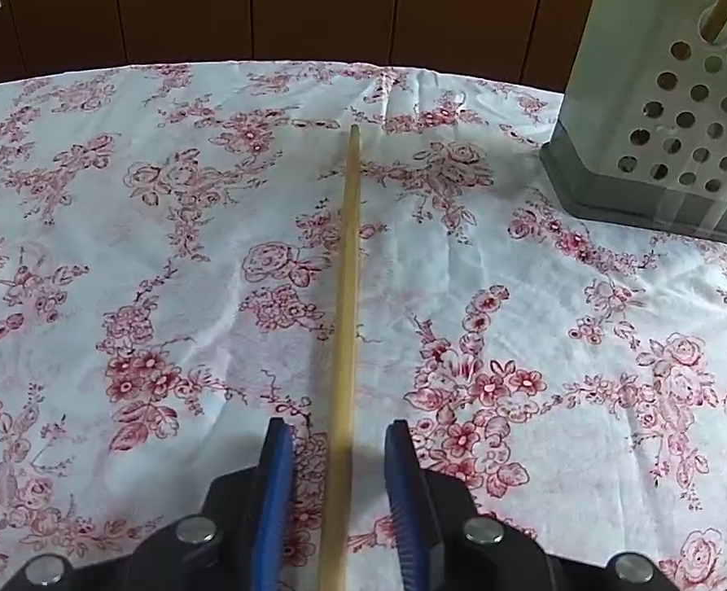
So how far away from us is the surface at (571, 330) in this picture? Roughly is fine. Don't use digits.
sixteen centimetres
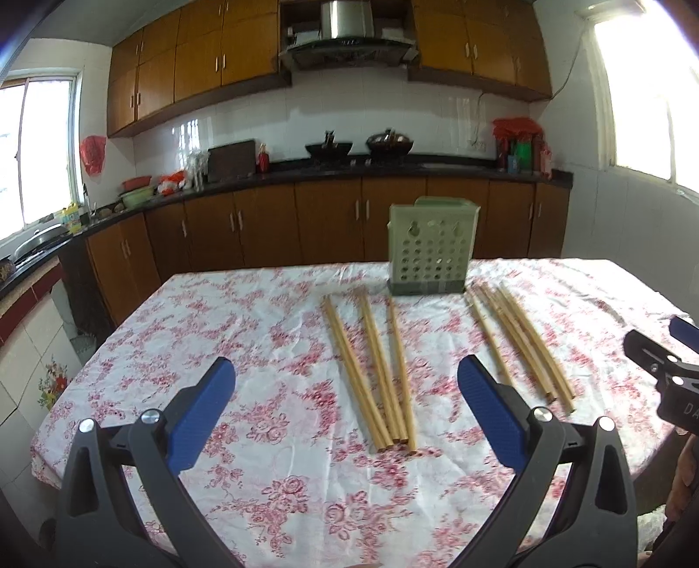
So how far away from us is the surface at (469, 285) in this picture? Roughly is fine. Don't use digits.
forty-four centimetres
